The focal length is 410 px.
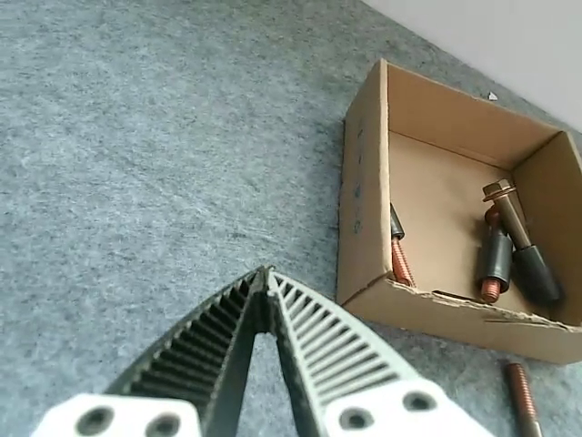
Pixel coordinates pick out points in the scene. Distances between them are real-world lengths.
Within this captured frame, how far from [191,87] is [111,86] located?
47mm

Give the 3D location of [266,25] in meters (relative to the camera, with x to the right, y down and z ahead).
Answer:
(-0.019, -0.154, 0.329)

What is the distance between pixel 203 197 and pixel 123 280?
0.061m

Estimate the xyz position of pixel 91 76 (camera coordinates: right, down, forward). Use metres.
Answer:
(-0.118, -0.084, 0.243)

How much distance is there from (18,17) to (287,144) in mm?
181

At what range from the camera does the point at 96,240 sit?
0.632ft

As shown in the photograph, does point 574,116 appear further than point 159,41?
Yes

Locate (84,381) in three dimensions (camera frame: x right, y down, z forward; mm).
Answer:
(-81, 64, 162)

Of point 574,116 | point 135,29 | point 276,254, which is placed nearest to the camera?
point 276,254

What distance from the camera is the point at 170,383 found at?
0.084m

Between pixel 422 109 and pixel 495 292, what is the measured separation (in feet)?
0.422

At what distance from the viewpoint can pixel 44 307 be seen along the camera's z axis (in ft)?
0.560

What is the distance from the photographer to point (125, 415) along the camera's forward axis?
7.2 centimetres

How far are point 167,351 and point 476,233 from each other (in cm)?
24.0

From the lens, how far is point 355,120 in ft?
0.883

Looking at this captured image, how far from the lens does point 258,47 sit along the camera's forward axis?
12.19 inches

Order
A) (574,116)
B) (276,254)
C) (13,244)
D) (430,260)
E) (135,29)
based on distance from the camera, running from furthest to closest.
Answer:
1. (574,116)
2. (135,29)
3. (430,260)
4. (276,254)
5. (13,244)

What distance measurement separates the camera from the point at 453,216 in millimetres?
278

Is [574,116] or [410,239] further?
[574,116]

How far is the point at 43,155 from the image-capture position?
207mm

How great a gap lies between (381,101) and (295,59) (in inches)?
4.39

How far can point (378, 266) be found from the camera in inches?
7.04

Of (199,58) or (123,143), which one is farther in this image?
(199,58)
